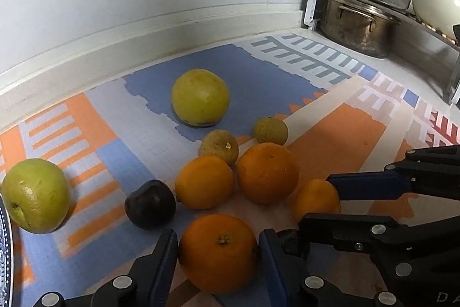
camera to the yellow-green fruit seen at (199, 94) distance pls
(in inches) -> 7.5 in
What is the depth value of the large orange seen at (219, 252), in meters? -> 0.107 m
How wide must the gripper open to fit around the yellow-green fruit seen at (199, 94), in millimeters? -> 49 mm
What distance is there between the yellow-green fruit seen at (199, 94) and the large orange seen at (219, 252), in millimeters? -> 129 mm
